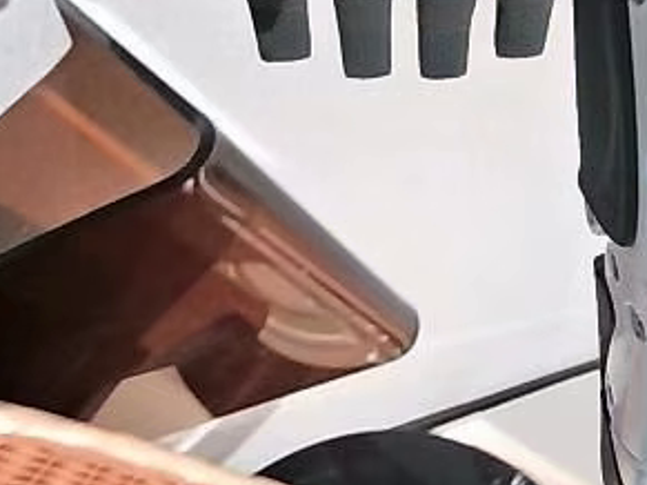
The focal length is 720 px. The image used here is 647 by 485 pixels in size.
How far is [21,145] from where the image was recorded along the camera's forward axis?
0.679 m

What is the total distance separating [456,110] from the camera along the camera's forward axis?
1.088 metres

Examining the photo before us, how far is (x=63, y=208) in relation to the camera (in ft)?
2.376

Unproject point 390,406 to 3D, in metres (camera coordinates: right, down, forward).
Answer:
(0.110, 0.254, 1.203)

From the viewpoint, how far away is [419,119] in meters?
1.037

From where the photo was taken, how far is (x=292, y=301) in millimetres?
513

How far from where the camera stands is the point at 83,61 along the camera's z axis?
68.6 centimetres

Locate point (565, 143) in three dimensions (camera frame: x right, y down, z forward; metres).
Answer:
(0.471, -0.190, 1.349)

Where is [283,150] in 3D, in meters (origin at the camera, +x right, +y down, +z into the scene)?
(-0.049, -0.115, 0.885)

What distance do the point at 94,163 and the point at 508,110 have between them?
716 millimetres

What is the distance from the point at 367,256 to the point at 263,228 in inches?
24.63

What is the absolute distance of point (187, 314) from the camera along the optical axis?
20.40 inches

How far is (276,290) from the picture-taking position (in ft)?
1.637

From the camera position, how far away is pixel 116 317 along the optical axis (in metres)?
0.513

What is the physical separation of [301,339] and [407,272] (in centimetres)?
57.9

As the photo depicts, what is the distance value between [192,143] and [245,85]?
17.44 inches

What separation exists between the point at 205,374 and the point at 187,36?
13.80 inches
